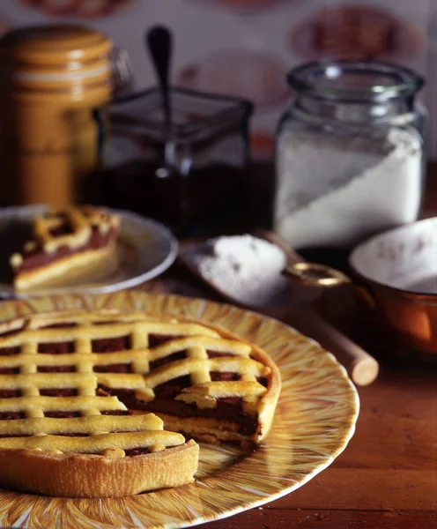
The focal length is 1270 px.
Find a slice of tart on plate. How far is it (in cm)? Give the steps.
Pixel: (67, 248)
Edge pixels: (13, 273), (119, 223)
Apparent size = √((119 - 13)² + (273 - 223)²) = 117 px
Actual size ≈ 9.5 cm
Distance = focal length · actual size / apparent size = 1270 · 9.5 / 117 = 103.1 cm
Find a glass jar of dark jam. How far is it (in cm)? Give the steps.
Pixel: (180, 160)
Edge pixels: (111, 132), (247, 187)
Apparent size = √((247 - 111)² + (187 - 132)²) = 147 px
Actual size ≈ 12.2 cm
Distance = focal length · actual size / apparent size = 1270 · 12.2 / 147 = 105.4 cm
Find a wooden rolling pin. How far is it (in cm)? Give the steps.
Pixel: (326, 331)
Edge pixels: (255, 234), (366, 383)
Apparent size = √((366 - 255)² + (383 - 234)²) = 186 px
Actual size ≈ 12.5 cm
Distance = focal length · actual size / apparent size = 1270 · 12.5 / 186 = 85.3 cm
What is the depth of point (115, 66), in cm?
113.1
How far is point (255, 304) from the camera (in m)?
0.929
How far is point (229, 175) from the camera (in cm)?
109.3
